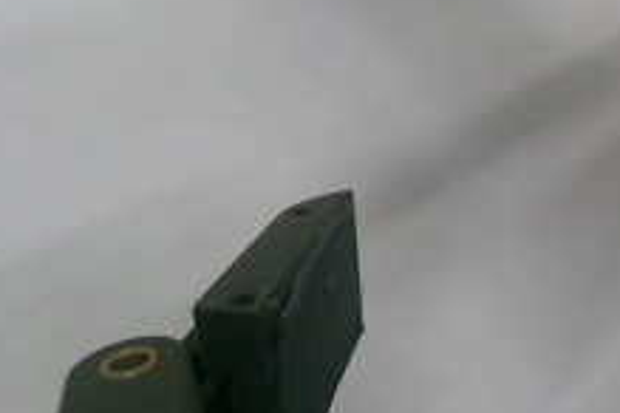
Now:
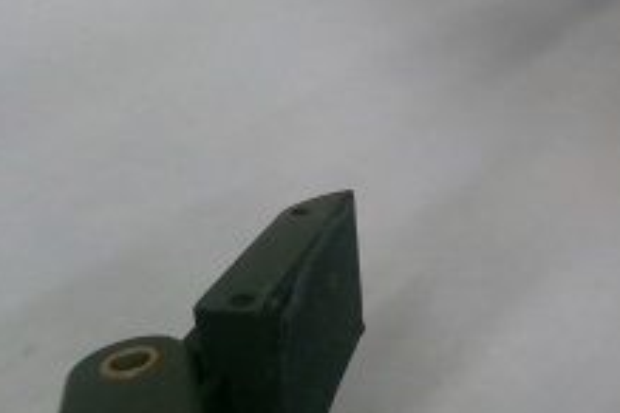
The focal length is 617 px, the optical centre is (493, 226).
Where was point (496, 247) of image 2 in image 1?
[436, 366]
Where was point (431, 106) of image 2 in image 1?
[387, 217]
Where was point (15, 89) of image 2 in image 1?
out of view
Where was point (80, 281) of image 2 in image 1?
[4, 387]
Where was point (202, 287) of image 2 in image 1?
hidden
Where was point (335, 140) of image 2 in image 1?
hidden
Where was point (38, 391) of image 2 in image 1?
out of view
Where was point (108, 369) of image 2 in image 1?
on the gripper
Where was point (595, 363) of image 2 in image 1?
out of view
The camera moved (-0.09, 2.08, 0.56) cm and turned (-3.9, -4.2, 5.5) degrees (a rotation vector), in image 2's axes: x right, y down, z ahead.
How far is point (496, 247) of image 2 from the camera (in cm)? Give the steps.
In image 1: (436, 366)
Lens distortion: small
Without the rotation = (436, 366) rotated by (3.9, 4.2, -5.5) degrees = (493, 325)
Parallax in y = 325 − 247 = 78 px
Pixels from centre = 325 − 226 = 99 px
Depth = (focal length × move down − pixels from centre × move ahead) / parallax = (617 × 2.08 − 99 × 0.56) / 78 = (1283.36 − 55.44) / 78 = 1227.92 / 78 = 15.7 cm
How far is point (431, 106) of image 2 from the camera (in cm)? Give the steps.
In image 1: (387, 217)
Lens distortion: small
Without the rotation = (387, 217) rotated by (3.9, 4.2, -5.5) degrees = (430, 183)
Parallax in y = 183 − 106 = 77 px
Pixels from centre = 183 − 226 = -43 px
Depth = (focal length × move down − pixels from centre × move ahead) / parallax = (617 × 2.08 − (-43) × 0.56) / 77 = (1283.36 − (-24.08)) / 77 = 1307.44 / 77 = 17.0 cm
